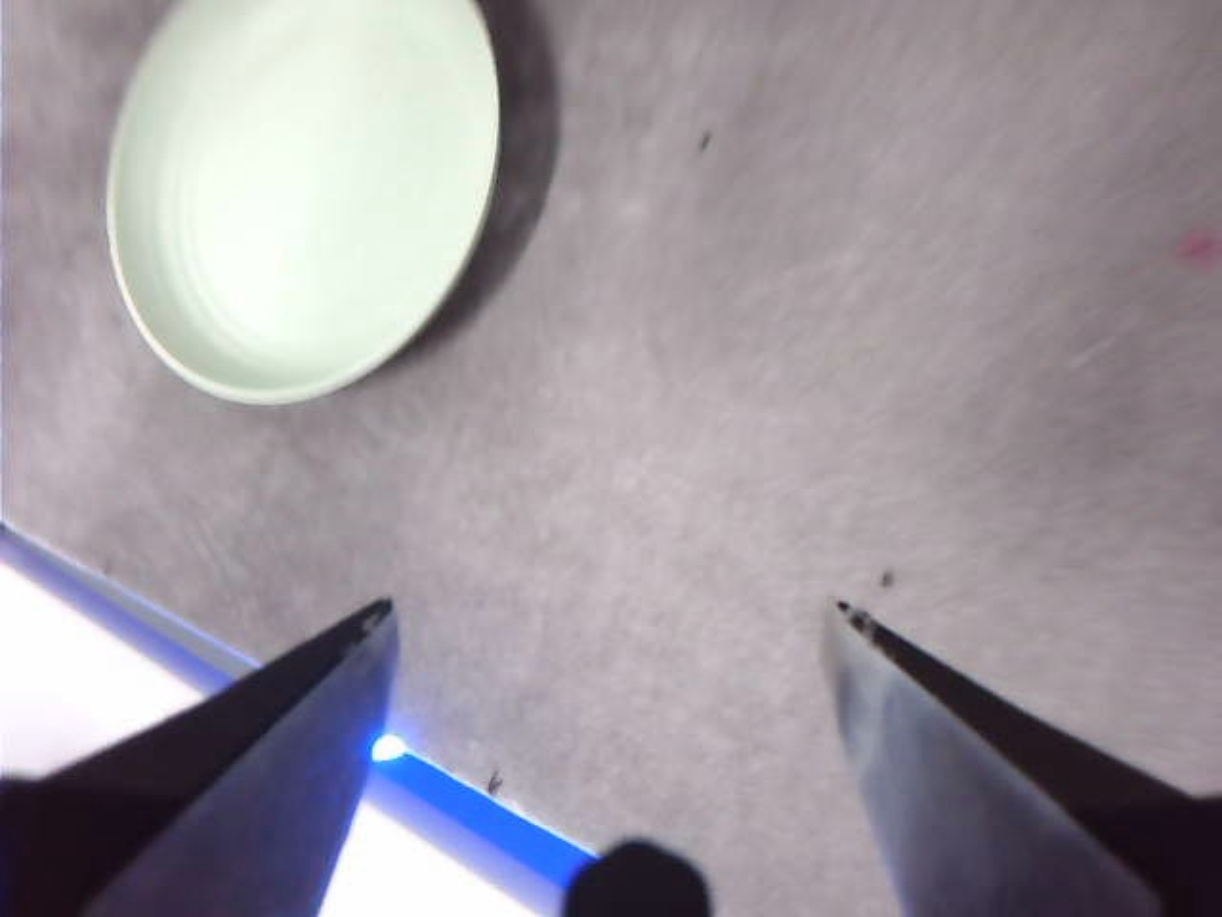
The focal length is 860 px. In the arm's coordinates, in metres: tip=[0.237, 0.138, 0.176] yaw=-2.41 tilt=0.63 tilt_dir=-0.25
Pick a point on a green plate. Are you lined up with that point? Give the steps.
Green plate: at (308, 191)
Where the gripper would land, going straight down: (805, 601)
Offset right in the picture ≈ -0.207 m
Offset up in the picture ≈ 0.168 m
Picture right, in the arm's axes = (cos(yaw), sin(yaw)) = (cos(-2.41), sin(-2.41)) = (-0.744, -0.668)
Picture up, in the arm's axes = (-sin(yaw), cos(yaw)) = (0.668, -0.744)
Move = offset right × picture right + offset up × picture up = -0.207 × (-0.744, -0.668) + 0.168 × (0.668, -0.744) = (0.266, 0.013) m
Goal = tip + move = (0.237, 0.138) + (0.266, 0.013) = (0.503, 0.151) m
Length of the move = √(0.266² + 0.013²) = 0.266 m
Lined up (within 0.02 m)? 0.266 ≥ 0.02, so no
